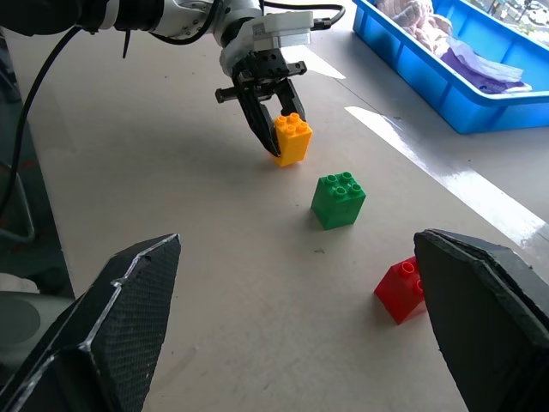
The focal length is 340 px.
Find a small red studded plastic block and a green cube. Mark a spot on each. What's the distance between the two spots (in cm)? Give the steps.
Small red studded plastic block: at (399, 289), depth ≈ 23.5 cm
Green cube: at (340, 196), depth ≈ 27.6 cm
Gap in the image plane ≈ 7.4 cm
Depth gap = 27.6 − 23.5 = 4.1 cm
Distance = √(gap in the image plane² + depth gap²) = √(7.4² + 4.1²) = 8.5 cm
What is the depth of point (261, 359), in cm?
21.7
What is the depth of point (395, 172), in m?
0.362
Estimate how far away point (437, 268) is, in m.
0.085
